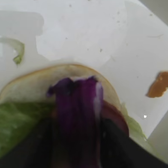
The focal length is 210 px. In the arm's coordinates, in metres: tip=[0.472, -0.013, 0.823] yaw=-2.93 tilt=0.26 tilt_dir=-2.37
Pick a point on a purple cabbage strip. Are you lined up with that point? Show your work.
Purple cabbage strip: at (79, 121)
Going straight down, the gripper lands at: (76, 134)
Error right in the picture ≈ -0.001 m
Error up in the picture ≈ 0.013 m
Picture right, in the arm's axes = (cos(yaw), sin(yaw)) = (cos(-2.93), sin(-2.93)) = (-0.978, -0.210)
Picture up, in the arm's axes = (-sin(yaw), cos(yaw)) = (0.210, -0.978)
Move = error right × picture right + error up × picture up = -0.001 × (-0.978, -0.210) + 0.013 × (0.210, -0.978) = (0.004, -0.013) m
Goal = tip + move = (0.472, -0.013) + (0.004, -0.013) = (0.476, -0.026) m
Length of the move = √(0.004² + (-0.013)²) = 0.014 m
Lined up (within 0.02 m)? 0.014 < 0.02, so yes
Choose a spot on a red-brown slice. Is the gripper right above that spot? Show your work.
Red-brown slice: at (115, 117)
Going straight down, the gripper lands at: (76, 134)
Error right in the picture ≈ 0.023 m
Error up in the picture ≈ 0.008 m
Picture right, in the arm's axes = (cos(yaw), sin(yaw)) = (cos(-2.93), sin(-2.93)) = (-0.978, -0.210)
Picture up, in the arm's axes = (-sin(yaw), cos(yaw)) = (0.210, -0.978)
Move = error right × picture right + error up × picture up = 0.023 × (-0.978, -0.210) + 0.008 × (0.210, -0.978) = (-0.021, -0.013) m
Goal = tip + move = (0.472, -0.013) + (-0.021, -0.013) = (0.451, -0.026) m
Length of the move = √((-0.021)² + (-0.013)²) = 0.025 m
Lined up (within 0.02 m)? 0.025 ≥ 0.02, so no
